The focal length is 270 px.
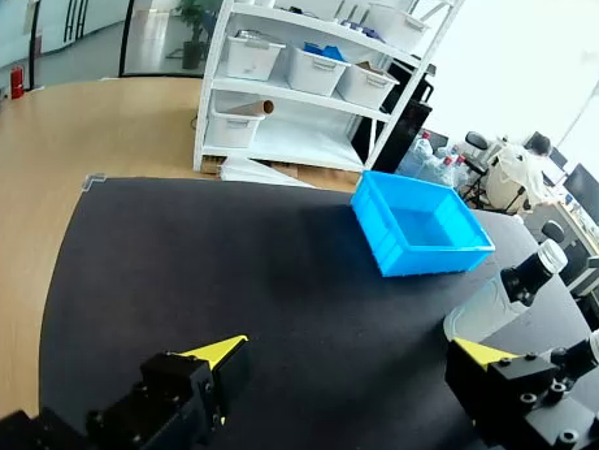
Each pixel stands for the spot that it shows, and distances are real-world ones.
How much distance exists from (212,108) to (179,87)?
4.776 ft

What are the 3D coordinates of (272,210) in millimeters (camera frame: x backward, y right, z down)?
(-413, -41, -23)

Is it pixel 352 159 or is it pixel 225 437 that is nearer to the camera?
pixel 225 437

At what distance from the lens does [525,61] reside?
5.023ft

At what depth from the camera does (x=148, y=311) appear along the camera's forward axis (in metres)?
0.252

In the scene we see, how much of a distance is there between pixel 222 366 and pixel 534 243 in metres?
0.988

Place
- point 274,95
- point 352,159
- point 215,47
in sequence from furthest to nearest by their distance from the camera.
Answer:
point 352,159 → point 274,95 → point 215,47

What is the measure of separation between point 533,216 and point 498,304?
244.7cm

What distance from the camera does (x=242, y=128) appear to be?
144.2 centimetres

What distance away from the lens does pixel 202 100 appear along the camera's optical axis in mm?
1267

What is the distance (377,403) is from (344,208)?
0.314 m

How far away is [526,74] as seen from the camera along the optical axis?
5.332 feet

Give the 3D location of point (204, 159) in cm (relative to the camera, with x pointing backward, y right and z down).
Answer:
(-159.5, -59.6, -40.4)

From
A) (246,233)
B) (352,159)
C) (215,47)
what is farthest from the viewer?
(352,159)

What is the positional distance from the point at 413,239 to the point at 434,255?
0.095 m

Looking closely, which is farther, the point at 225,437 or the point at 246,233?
the point at 246,233

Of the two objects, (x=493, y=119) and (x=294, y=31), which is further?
(x=493, y=119)

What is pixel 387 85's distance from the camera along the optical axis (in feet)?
4.428

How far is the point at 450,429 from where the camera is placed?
0.734ft

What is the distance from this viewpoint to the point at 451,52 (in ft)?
5.228

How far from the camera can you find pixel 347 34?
44.01 inches

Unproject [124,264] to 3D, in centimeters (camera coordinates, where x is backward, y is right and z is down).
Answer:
(-27.7, -21.3, 4.2)

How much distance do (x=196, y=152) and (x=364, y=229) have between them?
1.349 metres
